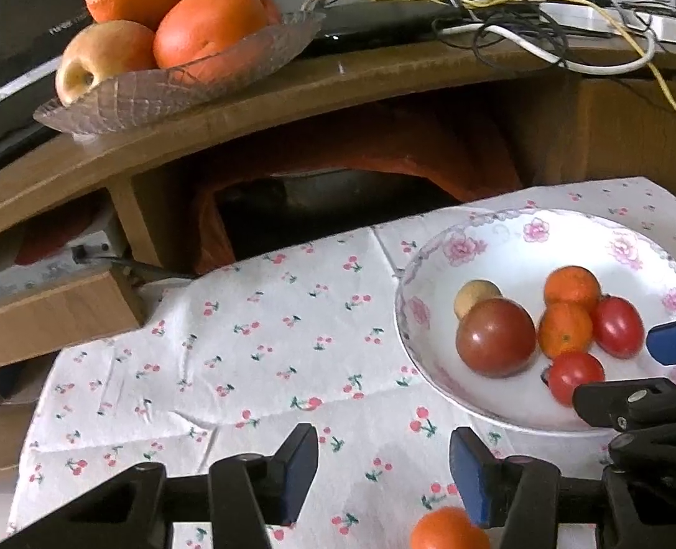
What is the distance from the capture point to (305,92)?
11.95 inches

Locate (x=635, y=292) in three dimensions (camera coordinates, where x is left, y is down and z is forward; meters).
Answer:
(-0.186, 0.007, 0.248)

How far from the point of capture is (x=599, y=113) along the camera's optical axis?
36.4 cm

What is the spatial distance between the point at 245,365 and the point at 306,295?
0.232ft

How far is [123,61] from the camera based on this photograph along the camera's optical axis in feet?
0.89

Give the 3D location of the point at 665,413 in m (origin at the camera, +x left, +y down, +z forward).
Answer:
(-0.090, 0.037, 0.100)

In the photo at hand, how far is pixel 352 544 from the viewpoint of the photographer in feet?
0.60

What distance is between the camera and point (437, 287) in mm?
280

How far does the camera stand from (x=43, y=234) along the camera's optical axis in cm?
37.1

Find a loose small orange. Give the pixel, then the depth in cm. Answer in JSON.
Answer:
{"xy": [449, 537], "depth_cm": 15.3}

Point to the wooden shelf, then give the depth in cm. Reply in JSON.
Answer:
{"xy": [380, 77], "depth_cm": 31.0}

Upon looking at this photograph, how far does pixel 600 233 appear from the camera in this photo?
0.28 m

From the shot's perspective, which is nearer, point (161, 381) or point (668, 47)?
point (161, 381)

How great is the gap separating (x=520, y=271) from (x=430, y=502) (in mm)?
165

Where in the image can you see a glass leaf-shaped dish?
[181, 84]

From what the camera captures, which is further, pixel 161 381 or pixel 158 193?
pixel 158 193

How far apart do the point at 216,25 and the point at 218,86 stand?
46mm

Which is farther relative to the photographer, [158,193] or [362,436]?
[158,193]

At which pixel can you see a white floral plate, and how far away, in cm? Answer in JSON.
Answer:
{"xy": [504, 245], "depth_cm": 30.2}

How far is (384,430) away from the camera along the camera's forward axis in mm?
230

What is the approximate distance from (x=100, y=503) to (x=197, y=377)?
0.22m
